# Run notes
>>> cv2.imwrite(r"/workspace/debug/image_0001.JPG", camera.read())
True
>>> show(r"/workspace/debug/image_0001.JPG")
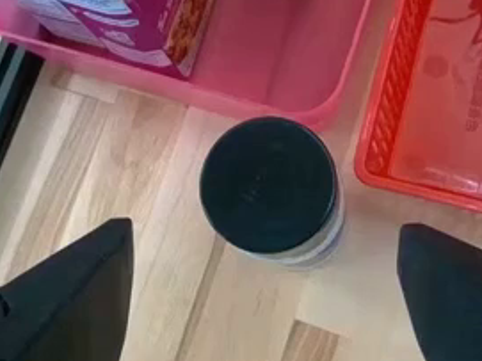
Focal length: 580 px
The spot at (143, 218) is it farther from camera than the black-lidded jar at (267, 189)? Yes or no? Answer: yes
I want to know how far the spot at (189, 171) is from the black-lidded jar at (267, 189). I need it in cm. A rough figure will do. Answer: 13 centimeters
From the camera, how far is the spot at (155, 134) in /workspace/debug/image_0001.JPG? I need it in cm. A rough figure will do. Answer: 31 centimeters
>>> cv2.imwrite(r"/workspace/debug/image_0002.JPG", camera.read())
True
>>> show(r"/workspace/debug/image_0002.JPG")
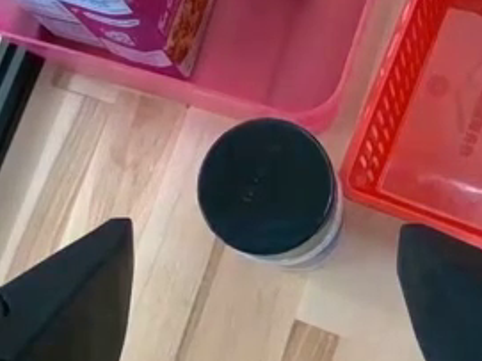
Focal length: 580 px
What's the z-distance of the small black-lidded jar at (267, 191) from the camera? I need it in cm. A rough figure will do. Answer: 18 centimeters
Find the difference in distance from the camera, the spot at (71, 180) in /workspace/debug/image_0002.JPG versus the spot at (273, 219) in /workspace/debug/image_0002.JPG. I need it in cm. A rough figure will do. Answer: 13 centimeters
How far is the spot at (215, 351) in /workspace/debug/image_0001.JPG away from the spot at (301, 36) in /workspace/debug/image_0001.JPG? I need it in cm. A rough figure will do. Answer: 17 centimeters
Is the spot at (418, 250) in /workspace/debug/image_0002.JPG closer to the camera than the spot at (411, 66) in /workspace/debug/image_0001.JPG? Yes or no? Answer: yes
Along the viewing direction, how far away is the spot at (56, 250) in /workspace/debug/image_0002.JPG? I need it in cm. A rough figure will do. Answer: 31 centimeters
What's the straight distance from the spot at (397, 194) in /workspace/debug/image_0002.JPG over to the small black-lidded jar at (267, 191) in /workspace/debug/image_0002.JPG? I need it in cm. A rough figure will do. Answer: 12 centimeters
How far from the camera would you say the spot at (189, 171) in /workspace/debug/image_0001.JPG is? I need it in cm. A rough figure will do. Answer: 31 centimeters
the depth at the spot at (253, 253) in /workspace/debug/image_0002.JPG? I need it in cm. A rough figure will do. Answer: 18 centimeters
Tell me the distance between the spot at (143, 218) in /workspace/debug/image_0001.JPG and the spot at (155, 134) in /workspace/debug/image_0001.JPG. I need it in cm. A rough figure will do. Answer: 5 centimeters
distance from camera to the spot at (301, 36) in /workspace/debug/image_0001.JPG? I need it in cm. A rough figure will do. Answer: 31 centimeters
